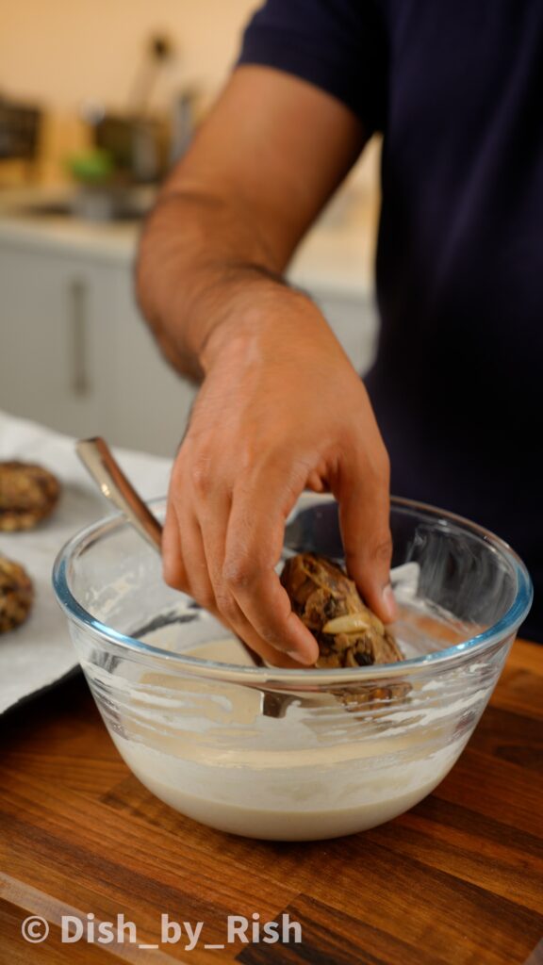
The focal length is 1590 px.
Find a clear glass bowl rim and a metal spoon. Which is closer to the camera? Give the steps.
Clear glass bowl rim: pixel (300, 676), depth ≈ 56.6 cm
Metal spoon: pixel (149, 529), depth ≈ 72.2 cm
Depths: 56.6 < 72.2
Answer: clear glass bowl rim
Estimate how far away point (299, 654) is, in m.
0.616
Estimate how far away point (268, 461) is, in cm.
62.2
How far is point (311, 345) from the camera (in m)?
0.673
